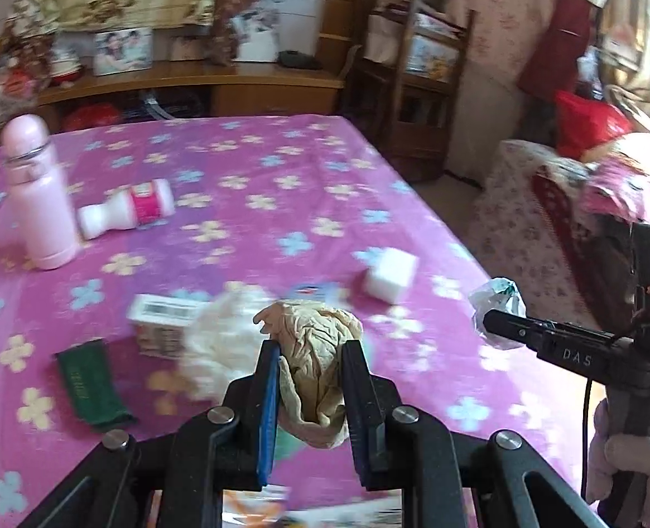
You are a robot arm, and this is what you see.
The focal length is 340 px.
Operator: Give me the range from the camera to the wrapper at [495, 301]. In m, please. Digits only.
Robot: 0.254
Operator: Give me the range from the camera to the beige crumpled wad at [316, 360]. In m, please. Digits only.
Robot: 0.112
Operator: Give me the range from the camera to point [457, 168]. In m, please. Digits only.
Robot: 1.672
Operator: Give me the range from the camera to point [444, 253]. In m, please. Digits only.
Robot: 0.445
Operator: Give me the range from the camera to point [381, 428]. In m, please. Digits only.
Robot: 0.072
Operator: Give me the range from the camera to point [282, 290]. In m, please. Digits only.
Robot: 0.342
